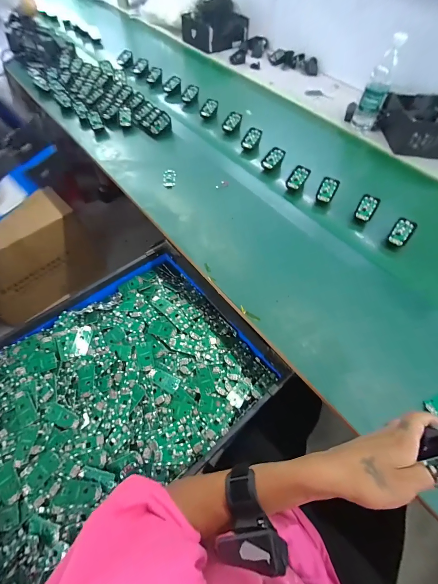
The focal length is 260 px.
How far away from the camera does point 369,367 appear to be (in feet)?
2.05

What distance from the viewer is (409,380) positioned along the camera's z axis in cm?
55.7

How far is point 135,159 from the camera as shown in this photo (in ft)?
2.52

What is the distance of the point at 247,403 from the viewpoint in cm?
53.4

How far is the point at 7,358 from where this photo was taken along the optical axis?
21.34 inches

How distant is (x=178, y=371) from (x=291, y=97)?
1093 millimetres

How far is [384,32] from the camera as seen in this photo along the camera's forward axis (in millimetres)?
1058

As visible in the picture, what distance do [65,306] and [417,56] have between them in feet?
5.27

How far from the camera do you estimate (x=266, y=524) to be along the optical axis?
0.896 ft

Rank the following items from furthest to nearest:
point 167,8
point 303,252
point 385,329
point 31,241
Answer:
point 167,8 → point 31,241 → point 303,252 → point 385,329

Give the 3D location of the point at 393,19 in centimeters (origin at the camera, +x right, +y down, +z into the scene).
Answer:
(68.7, -106.6, 101.4)

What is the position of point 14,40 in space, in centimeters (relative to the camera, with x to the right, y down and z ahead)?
(-82.0, -101.0, 107.0)

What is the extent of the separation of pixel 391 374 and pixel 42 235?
129.8 centimetres

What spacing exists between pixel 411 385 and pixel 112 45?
2.16 meters

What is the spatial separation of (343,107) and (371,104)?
0.529ft

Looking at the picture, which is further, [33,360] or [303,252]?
[303,252]

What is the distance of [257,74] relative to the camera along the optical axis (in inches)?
41.78

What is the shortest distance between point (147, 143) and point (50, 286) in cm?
80.0

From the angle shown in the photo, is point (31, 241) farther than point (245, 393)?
Yes

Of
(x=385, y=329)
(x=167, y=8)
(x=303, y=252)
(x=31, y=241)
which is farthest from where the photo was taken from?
(x=167, y=8)

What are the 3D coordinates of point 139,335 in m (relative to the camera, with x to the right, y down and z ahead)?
(-0.176, 0.098, 0.583)

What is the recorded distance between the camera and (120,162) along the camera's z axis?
75.6 centimetres

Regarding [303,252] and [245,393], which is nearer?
[245,393]
